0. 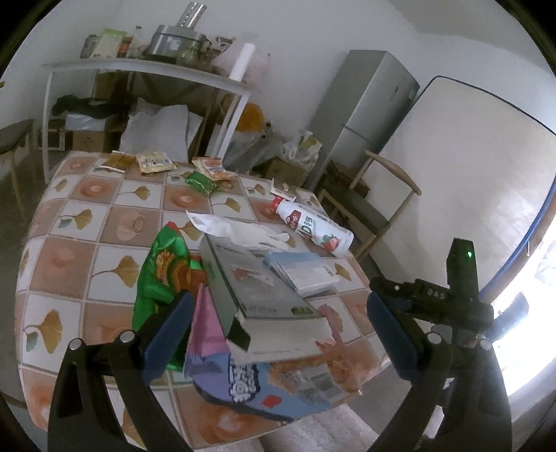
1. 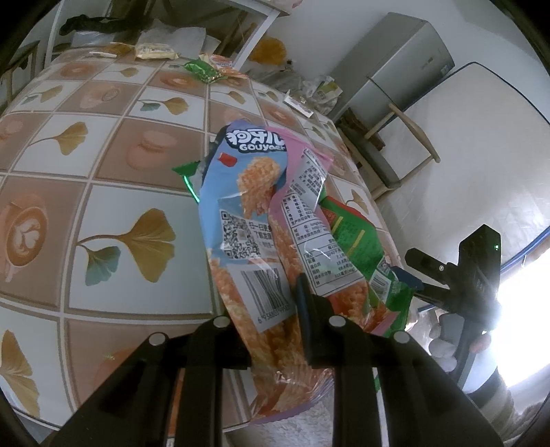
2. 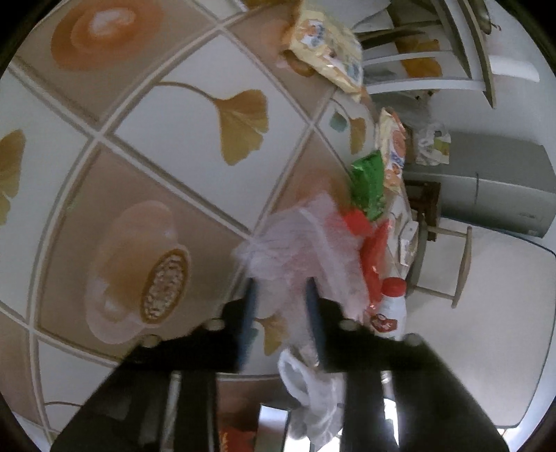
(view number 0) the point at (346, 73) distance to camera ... 161.5 cm
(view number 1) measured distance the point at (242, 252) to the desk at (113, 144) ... 15.6 cm
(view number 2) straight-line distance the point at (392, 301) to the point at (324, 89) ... 28.5 cm
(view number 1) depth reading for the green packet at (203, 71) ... 26.7 cm
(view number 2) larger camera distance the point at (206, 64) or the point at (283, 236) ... The point at (283, 236)
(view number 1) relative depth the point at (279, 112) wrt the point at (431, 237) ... -72.6 cm
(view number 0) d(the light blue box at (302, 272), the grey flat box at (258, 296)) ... 14.2 cm
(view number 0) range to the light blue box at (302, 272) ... 31.0 cm
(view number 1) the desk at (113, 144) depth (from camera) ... 13.4 cm
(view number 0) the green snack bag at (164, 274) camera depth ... 20.1 cm
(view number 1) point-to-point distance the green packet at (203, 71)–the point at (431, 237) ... 143.1 cm
